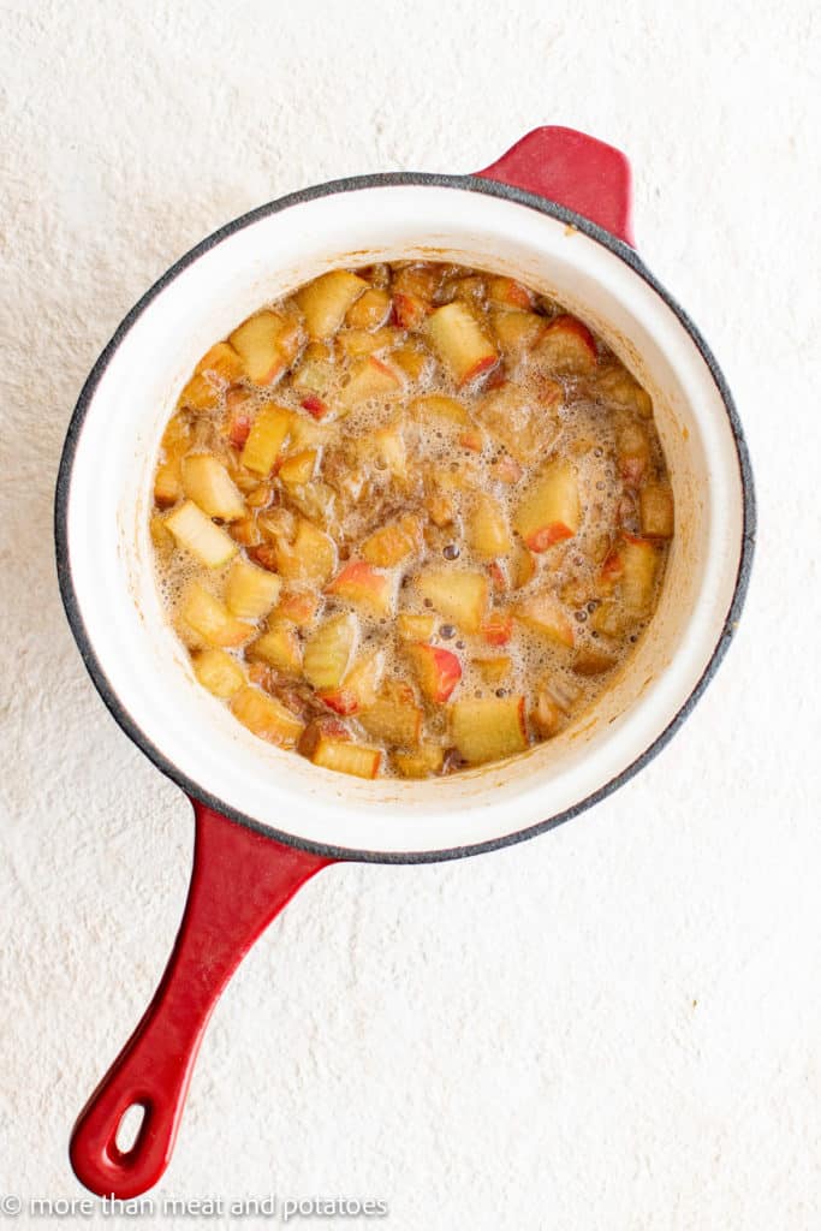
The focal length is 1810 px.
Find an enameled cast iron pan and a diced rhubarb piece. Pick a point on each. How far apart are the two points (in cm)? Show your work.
Enameled cast iron pan: at (269, 785), depth ≈ 49.4 cm
Diced rhubarb piece: at (549, 507), depth ≈ 52.0 cm
Offset across the image ≈ 11.0 cm
Depth offset = 52.0 − 49.4 = 2.6 cm
Straight-line distance = √(offset across the image² + depth offset²) = √(11.0² + 2.6²) = 11.3 cm
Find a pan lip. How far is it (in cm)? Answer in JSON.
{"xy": [167, 279], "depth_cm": 47.5}
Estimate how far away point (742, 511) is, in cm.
47.9
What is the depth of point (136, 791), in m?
0.551
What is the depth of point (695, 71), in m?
0.561
